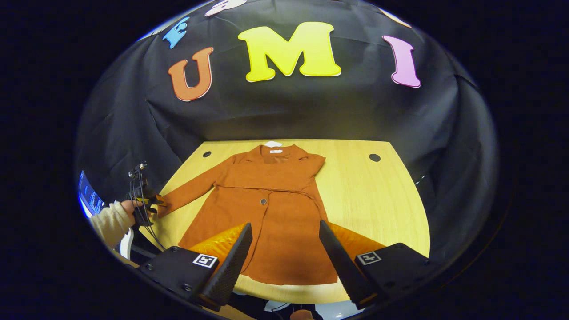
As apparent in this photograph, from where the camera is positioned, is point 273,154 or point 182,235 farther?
point 273,154

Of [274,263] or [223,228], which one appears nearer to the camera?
[274,263]

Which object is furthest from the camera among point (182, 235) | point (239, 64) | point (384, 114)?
point (384, 114)

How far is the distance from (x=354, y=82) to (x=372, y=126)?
26.3cm

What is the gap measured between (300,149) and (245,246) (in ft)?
1.808

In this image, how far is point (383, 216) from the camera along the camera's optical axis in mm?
327

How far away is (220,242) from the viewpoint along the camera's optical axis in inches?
3.74

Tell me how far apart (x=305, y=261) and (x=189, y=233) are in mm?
378

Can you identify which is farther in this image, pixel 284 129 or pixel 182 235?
pixel 284 129

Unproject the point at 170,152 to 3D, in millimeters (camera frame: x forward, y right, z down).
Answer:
(789, -837, -90)

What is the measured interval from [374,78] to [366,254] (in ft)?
2.075

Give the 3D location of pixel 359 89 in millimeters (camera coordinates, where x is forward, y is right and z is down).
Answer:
(443, 297, -336)

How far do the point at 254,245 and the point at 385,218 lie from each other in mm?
385

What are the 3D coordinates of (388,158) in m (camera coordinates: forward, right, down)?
(0.523, 0.465, -0.024)

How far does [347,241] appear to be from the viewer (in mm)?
97

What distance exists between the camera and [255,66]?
0.428 meters

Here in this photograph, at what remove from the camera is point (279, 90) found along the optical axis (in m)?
0.507

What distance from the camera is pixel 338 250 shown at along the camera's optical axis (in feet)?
0.280

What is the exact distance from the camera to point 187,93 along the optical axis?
1.703 feet

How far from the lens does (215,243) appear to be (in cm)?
9.2

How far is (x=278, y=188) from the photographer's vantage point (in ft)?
1.537

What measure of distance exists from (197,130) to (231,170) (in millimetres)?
434

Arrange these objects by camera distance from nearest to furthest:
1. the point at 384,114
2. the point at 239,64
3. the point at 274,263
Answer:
1. the point at 274,263
2. the point at 239,64
3. the point at 384,114
